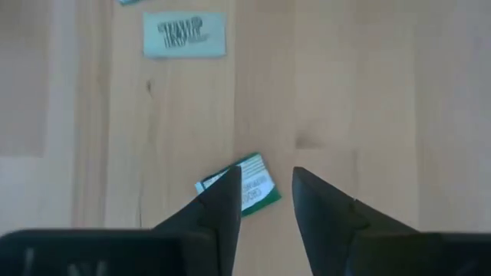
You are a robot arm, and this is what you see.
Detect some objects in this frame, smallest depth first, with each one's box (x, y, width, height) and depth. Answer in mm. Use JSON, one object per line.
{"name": "green and white packet", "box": [195, 153, 87, 63], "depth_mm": 180}
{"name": "light blue packet", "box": [143, 12, 83, 46], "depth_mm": 188}

